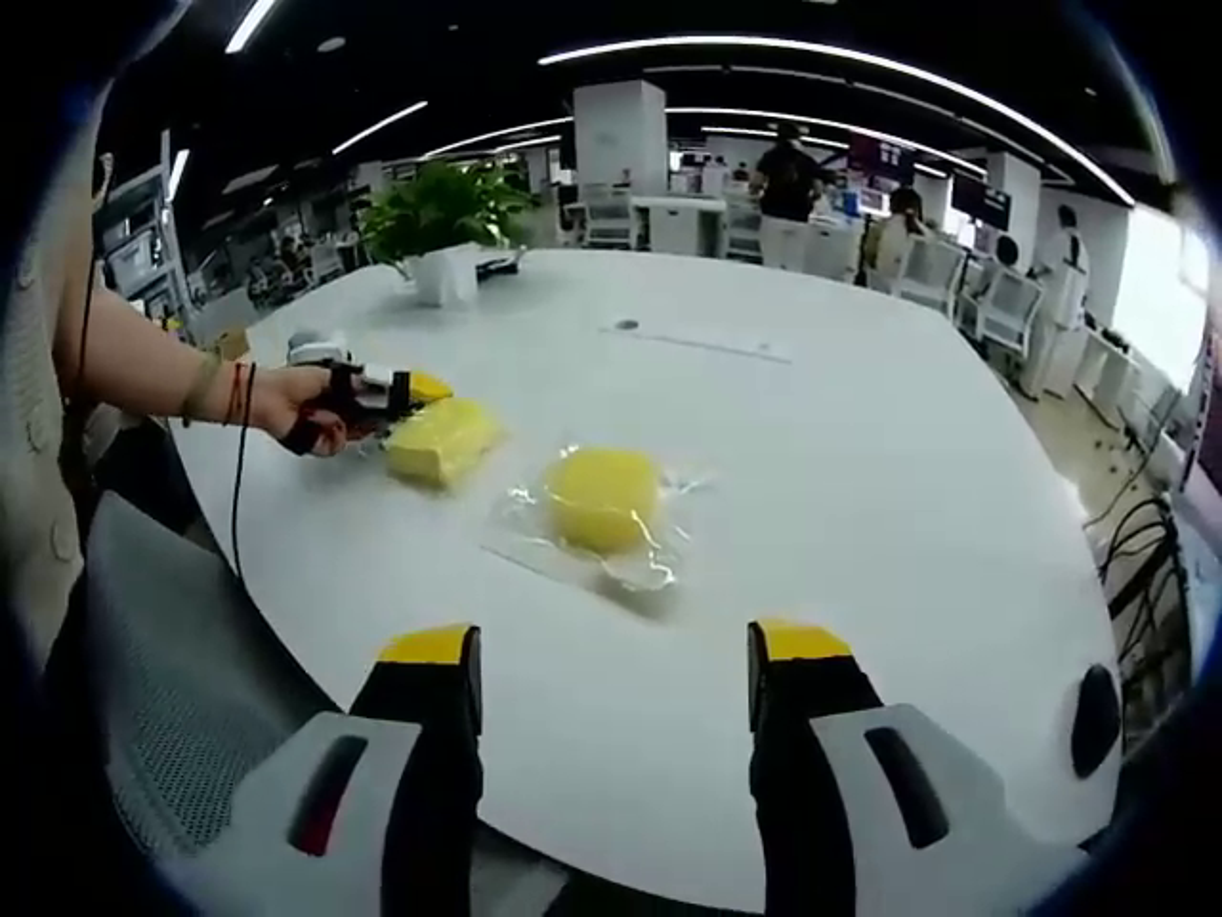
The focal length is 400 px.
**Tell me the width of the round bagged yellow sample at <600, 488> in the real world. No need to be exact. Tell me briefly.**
Best guess: 8 centimeters.

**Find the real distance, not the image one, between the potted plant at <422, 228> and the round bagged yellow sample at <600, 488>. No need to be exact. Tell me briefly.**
It comes to 68 centimeters.

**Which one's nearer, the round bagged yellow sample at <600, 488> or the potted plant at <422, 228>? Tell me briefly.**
The round bagged yellow sample, it seems.

